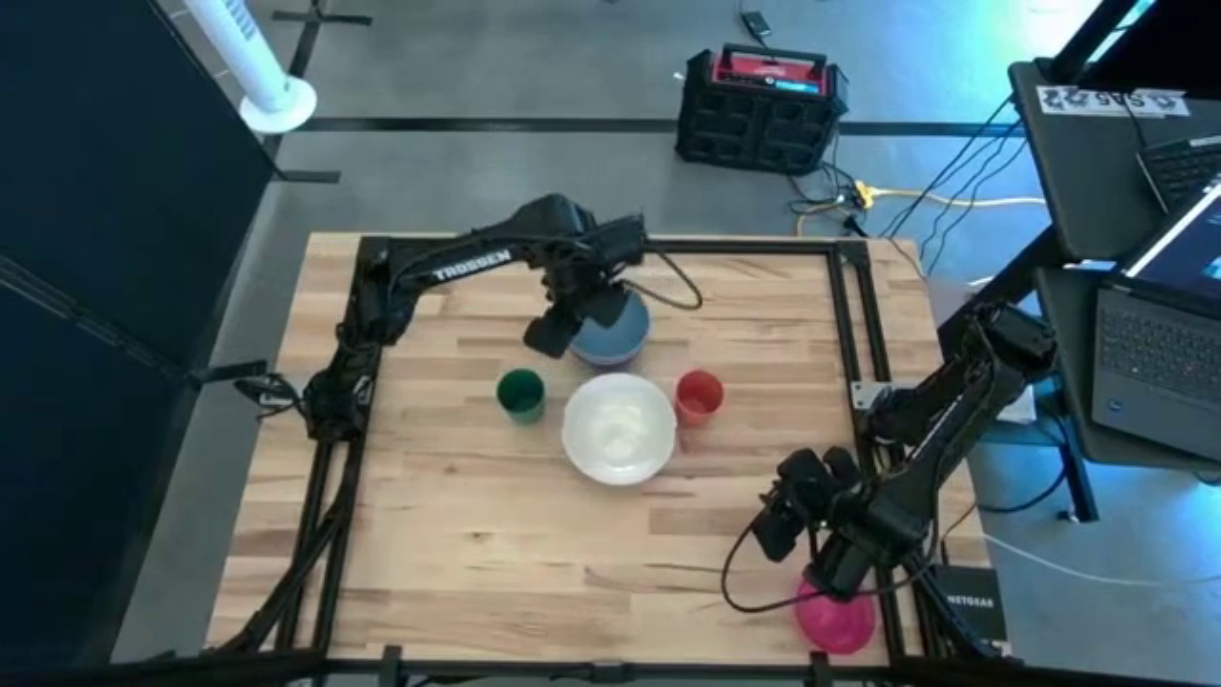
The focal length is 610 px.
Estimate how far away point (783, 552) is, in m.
0.80
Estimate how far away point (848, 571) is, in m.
0.69
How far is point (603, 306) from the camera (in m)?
0.83
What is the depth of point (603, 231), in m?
0.76
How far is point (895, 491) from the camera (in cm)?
66.8
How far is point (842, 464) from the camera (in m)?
0.85
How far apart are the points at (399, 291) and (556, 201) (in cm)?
20.8
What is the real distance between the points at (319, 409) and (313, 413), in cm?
2.2
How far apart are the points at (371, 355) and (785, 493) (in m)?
0.58
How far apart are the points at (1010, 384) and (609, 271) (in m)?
0.51
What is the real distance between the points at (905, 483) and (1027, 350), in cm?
20.5
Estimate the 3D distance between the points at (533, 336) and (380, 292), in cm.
20.6
